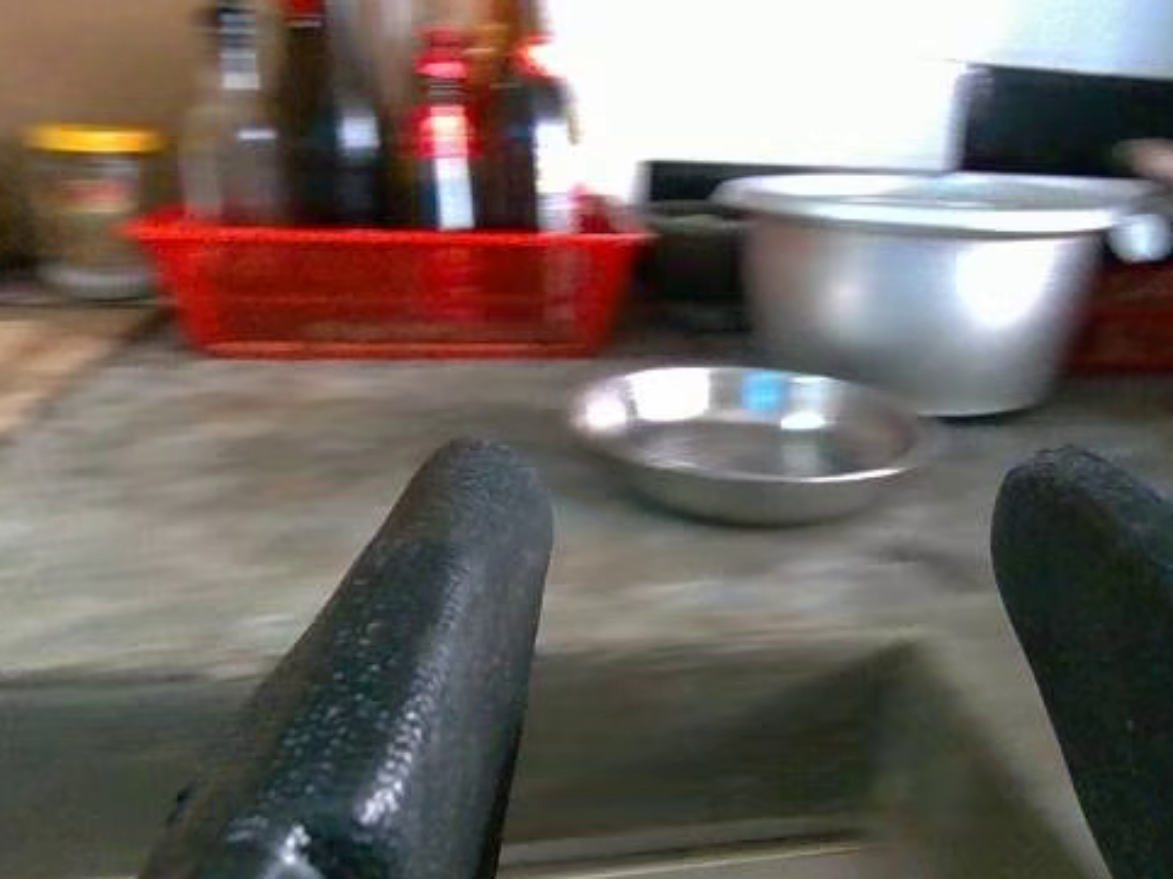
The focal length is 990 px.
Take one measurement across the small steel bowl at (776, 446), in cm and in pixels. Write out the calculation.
Physical size: about 14.9 cm
Opposite edges: (592, 446), (928, 446)
Size in the image = 928 - 592 = 336 px
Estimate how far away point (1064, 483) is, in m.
0.09
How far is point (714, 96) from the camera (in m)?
0.83
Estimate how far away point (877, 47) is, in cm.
84.5
